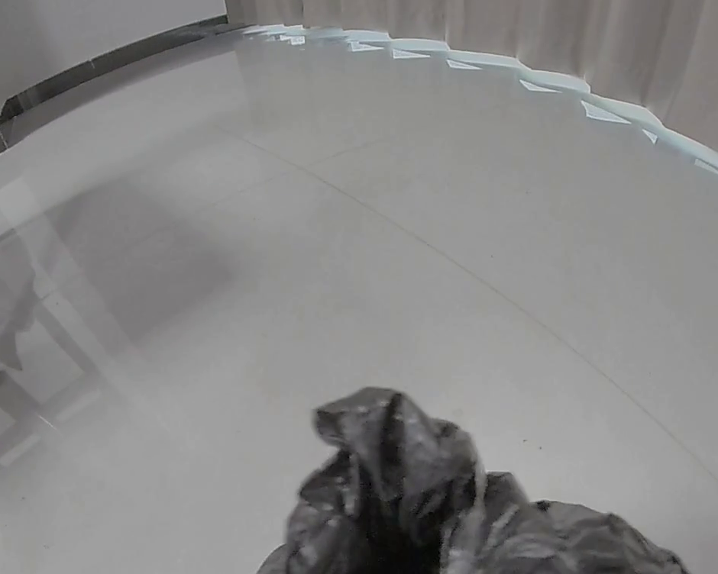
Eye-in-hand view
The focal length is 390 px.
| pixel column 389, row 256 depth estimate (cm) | 37.9 |
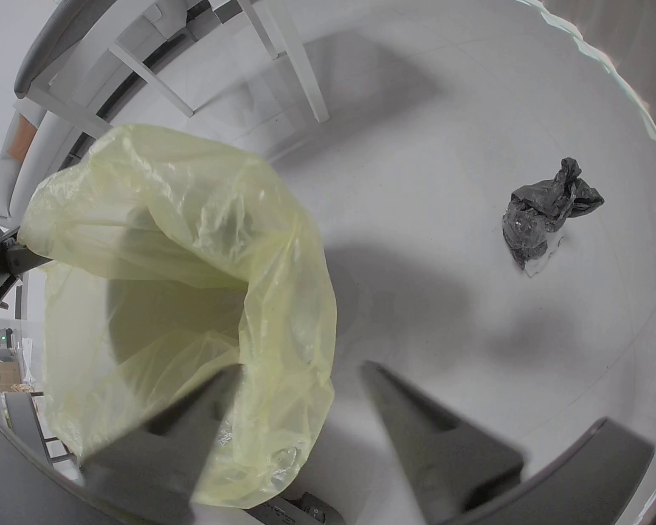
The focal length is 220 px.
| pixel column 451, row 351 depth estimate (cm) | 30.1 |
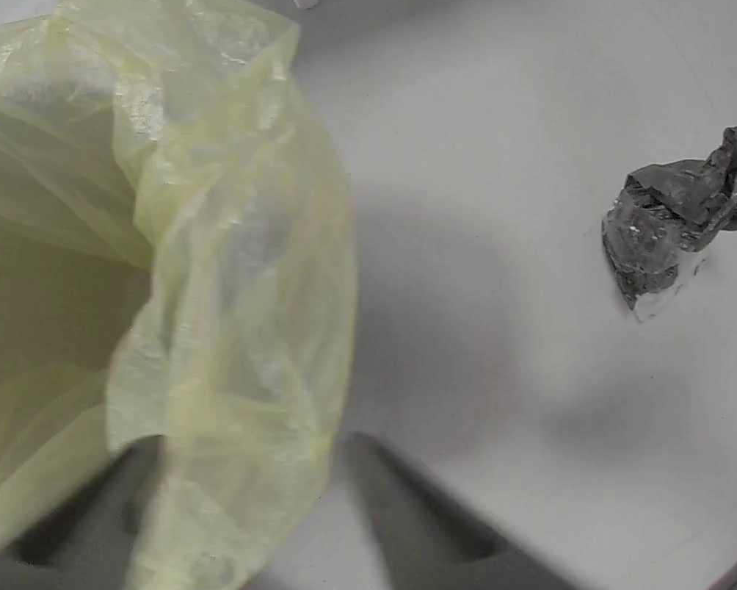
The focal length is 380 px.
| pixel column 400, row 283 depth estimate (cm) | 34.6 |
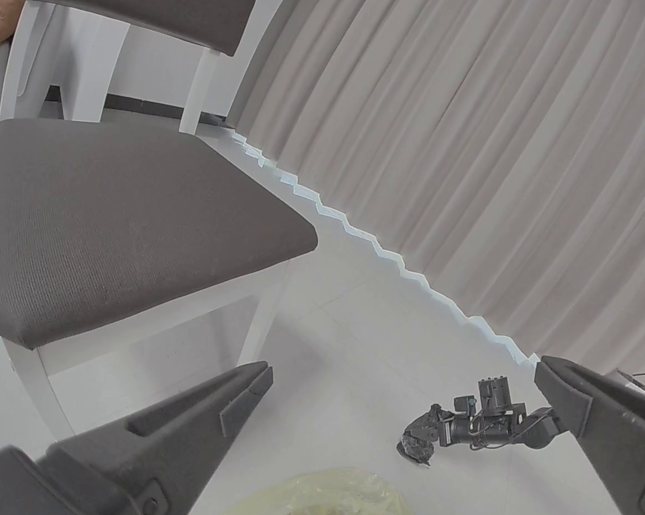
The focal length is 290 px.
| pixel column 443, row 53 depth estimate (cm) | 116.2 |
